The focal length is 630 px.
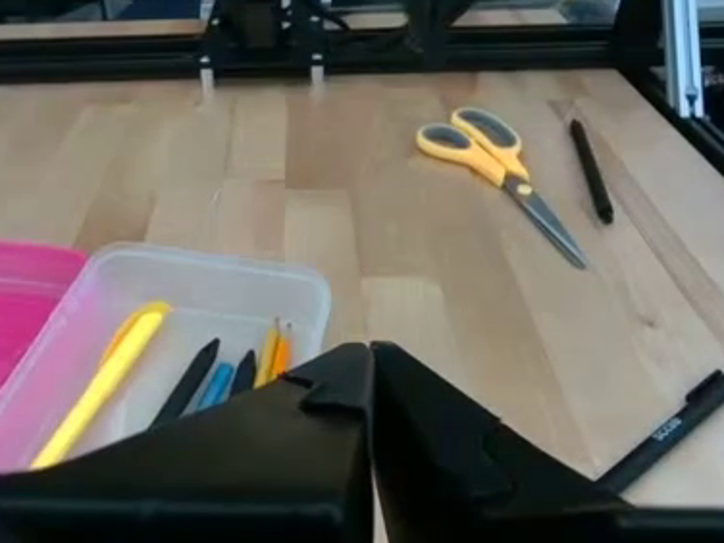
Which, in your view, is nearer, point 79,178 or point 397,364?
point 397,364

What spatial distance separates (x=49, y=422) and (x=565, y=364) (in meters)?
0.263

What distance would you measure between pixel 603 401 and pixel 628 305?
0.079m

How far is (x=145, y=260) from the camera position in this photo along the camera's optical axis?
335mm

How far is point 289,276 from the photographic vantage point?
332 mm

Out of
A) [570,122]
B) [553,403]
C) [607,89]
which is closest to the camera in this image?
[553,403]

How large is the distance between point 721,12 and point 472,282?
48.9 centimetres

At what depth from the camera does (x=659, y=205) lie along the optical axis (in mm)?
462

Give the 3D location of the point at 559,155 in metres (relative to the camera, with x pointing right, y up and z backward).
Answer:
(0.154, 0.093, -0.512)

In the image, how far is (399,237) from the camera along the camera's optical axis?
419 mm

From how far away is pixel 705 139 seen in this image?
532 mm

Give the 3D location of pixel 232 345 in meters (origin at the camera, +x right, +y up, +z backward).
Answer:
(-0.071, -0.040, -0.334)

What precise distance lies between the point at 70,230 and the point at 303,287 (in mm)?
190

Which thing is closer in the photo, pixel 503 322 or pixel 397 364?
pixel 397 364

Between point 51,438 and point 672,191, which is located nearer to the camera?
point 51,438

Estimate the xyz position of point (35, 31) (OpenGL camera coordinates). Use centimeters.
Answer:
(-37.2, 27.4, -66.6)

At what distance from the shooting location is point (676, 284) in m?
0.398

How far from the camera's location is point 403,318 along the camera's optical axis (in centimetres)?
36.1

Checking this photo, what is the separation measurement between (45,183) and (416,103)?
32.8 centimetres

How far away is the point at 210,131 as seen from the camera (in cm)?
52.4

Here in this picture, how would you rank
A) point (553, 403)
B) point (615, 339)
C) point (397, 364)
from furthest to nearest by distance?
point (615, 339), point (553, 403), point (397, 364)

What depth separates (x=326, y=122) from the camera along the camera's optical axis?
0.542m

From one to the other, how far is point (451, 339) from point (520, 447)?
11.10 inches
